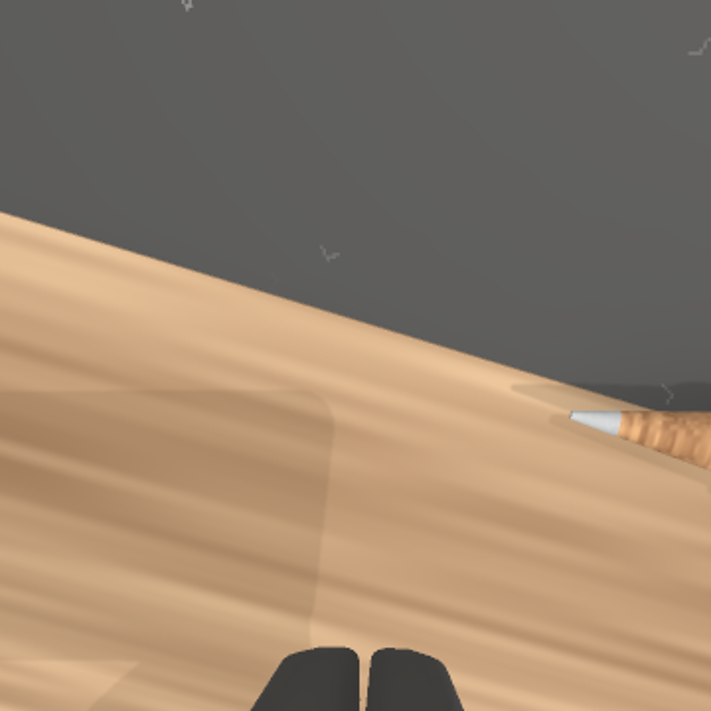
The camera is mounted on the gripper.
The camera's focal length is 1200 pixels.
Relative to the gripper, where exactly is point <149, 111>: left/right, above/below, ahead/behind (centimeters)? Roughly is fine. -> To land the fingertips on point <149, 111>, translate the gripper 3 cm left, 4 cm up and 5 cm forward.
